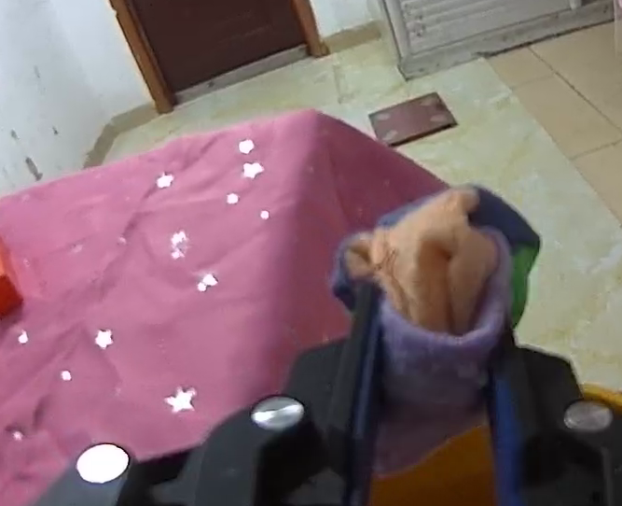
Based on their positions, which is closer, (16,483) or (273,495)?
(273,495)

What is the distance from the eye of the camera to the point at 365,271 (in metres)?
0.118

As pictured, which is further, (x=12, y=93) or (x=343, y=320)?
(x=12, y=93)

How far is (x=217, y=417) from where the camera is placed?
0.220 metres

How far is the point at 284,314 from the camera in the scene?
0.263m

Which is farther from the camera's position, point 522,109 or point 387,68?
point 387,68

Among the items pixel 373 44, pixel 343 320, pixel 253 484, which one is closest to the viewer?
pixel 253 484

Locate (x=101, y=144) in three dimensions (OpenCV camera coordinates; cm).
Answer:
(-105.5, -49.7, 268.2)

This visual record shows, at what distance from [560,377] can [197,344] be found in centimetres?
19.3

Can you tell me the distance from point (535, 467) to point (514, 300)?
0.040 m

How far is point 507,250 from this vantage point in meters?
0.106

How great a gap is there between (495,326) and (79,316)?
26.6 cm

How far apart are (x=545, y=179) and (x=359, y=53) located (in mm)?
1375

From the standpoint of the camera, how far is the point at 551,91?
1.709 meters

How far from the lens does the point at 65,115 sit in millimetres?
2407

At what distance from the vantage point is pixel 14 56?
2058 mm

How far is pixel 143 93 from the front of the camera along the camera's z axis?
9.016 feet

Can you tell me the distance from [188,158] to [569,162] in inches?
50.72

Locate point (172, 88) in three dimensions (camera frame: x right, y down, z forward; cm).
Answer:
(-72.4, -80.1, 277.0)

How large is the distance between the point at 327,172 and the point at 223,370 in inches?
6.40

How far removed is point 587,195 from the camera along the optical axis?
1.295 meters

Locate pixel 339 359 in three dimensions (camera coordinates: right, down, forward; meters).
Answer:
(0.005, 0.019, 0.101)

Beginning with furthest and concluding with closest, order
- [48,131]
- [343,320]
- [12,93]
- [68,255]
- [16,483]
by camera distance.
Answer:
1. [48,131]
2. [12,93]
3. [68,255]
4. [343,320]
5. [16,483]
